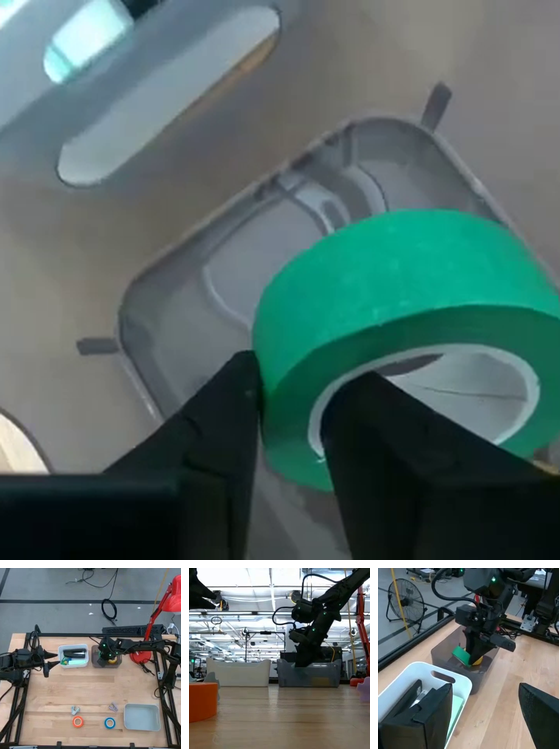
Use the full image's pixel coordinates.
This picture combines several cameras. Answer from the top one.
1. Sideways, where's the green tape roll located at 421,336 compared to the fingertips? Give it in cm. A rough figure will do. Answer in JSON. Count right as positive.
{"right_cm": 2}
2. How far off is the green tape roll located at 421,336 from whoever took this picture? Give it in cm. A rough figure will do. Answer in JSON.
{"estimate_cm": 8}
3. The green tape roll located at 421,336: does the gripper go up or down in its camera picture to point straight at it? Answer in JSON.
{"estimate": "up"}
